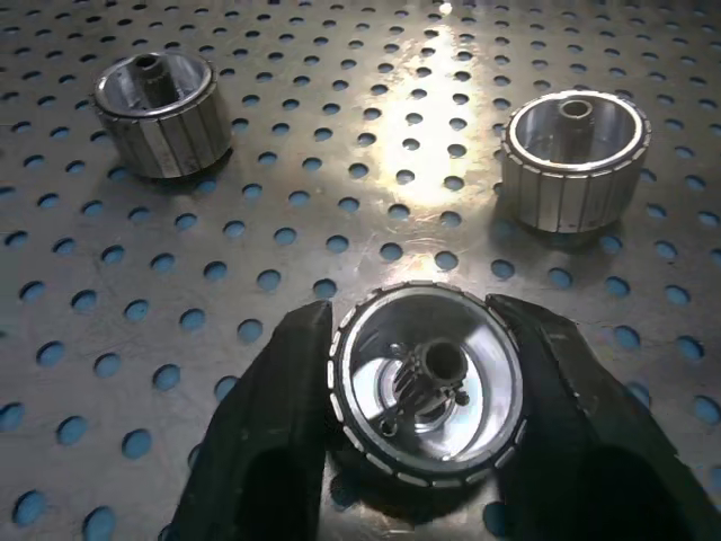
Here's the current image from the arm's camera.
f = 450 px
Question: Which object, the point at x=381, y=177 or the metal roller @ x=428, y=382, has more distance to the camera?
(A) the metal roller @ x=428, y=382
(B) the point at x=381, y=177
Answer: (B)

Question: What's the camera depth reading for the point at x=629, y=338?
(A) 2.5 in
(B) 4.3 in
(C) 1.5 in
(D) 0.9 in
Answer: (B)

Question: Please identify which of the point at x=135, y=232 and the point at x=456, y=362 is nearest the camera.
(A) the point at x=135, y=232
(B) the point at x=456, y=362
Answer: (B)

